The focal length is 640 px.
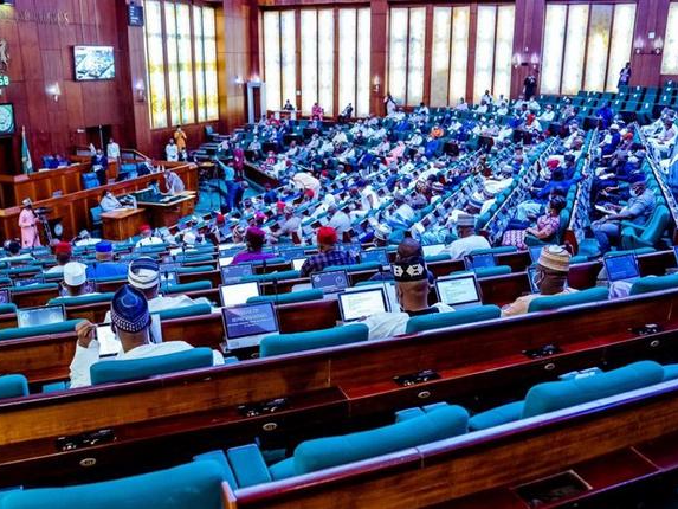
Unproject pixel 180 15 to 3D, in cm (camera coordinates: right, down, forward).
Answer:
(-503, -756, 2032)

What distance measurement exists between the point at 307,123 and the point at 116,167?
25.6 feet

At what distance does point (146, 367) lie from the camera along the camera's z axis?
8.70ft

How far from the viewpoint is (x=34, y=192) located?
1364 cm

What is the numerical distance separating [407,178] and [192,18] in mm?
12556

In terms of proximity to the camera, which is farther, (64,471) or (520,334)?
(520,334)

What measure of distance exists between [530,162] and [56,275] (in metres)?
7.81

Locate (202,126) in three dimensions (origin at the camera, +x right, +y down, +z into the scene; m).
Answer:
(-4.62, -4.36, 21.76)

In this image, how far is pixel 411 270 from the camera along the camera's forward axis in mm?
3451

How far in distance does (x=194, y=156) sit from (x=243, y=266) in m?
16.2

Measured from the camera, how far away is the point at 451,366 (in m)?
3.14

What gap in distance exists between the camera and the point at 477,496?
6.76 feet

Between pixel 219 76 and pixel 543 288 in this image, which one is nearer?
pixel 543 288

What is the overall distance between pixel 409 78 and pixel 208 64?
7129mm

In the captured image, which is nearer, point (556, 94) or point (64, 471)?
point (64, 471)

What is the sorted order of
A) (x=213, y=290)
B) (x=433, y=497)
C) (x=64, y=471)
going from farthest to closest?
(x=213, y=290) → (x=64, y=471) → (x=433, y=497)

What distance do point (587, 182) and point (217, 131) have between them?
16089mm

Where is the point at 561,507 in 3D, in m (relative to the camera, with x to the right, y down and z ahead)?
(0.70, 0.79, 2.02)

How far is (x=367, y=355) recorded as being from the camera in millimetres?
2932

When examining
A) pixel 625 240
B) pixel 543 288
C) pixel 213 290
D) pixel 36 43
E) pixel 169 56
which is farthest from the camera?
pixel 169 56

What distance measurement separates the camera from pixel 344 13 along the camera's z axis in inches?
910

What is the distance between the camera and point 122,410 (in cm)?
258

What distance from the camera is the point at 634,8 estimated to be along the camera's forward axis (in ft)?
66.7
